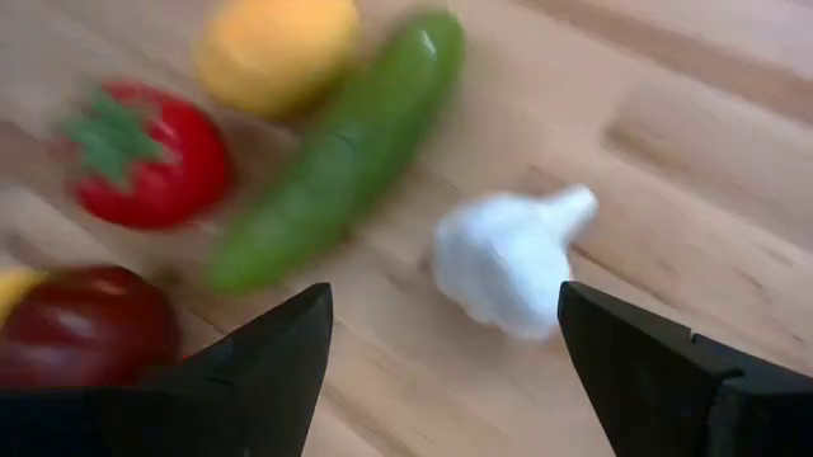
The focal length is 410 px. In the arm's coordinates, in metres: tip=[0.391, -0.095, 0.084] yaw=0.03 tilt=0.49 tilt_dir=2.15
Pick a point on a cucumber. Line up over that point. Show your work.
Cucumber: at (337, 145)
Going straight down, the gripper lands at: (479, 284)
Error right in the picture ~ -0.060 m
Error up in the picture ~ 0.059 m
Picture right, in the arm's axes = (cos(yaw), sin(yaw)) = (cos(0.03), sin(0.03)) = (1.000, 0.030)
Picture up, in the arm's axes = (-sin(yaw), cos(yaw)) = (-0.030, 1.000)
Move = error right * picture right + error up * picture up = -0.060 * (1.000, 0.030) + 0.059 * (-0.030, 1.000) = (-0.062, 0.057) m
Target = tip + move = (0.391, -0.095) + (-0.062, 0.057) = (0.329, -0.038) m
Length of the move = sqrt((-0.062)**2 + 0.057**2) = 0.084 m
Already lined up (within 0.02 m)? 0.084 >= 0.02, so no
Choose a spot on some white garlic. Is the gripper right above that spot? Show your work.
White garlic: at (508, 260)
Going straight down, the gripper lands at: (479, 284)
Error right in the picture ~ 0.011 m
Error up in the picture ~ 0.010 m
Picture right, in the arm's axes = (cos(yaw), sin(yaw)) = (cos(0.03), sin(0.03)) = (1.000, 0.030)
Picture up, in the arm's axes = (-sin(yaw), cos(yaw)) = (-0.030, 1.000)
Move = error right * picture right + error up * picture up = 0.011 * (1.000, 0.030) + 0.010 * (-0.030, 1.000) = (0.011, 0.010) m
Target = tip + move = (0.391, -0.095) + (0.011, 0.010) = (0.402, -0.085) m
Length of the move = sqrt(0.011**2 + 0.010**2) = 0.015 m
Lined up (within 0.02 m)? 0.015 < 0.02, so yes
